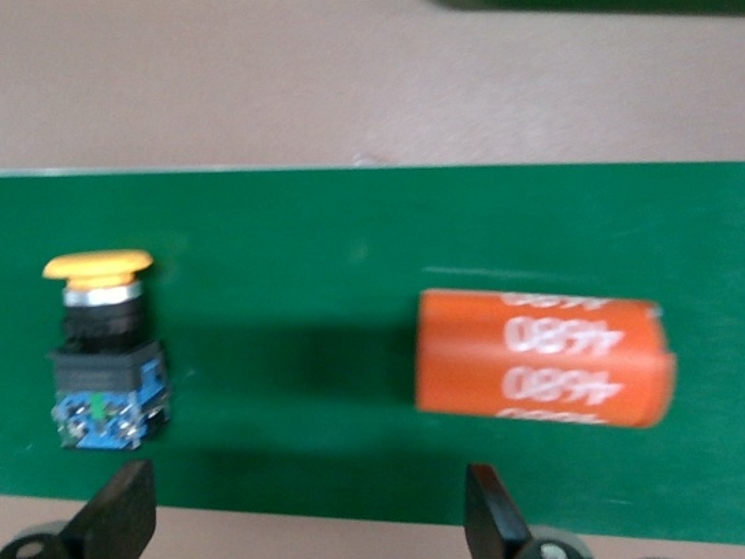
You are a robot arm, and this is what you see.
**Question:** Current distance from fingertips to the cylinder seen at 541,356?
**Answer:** 8.4 cm

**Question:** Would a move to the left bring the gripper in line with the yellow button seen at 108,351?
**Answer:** yes

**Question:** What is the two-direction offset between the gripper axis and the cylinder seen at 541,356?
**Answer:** 7.5 cm right; 3.3 cm up

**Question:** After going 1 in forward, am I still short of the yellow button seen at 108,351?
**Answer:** yes

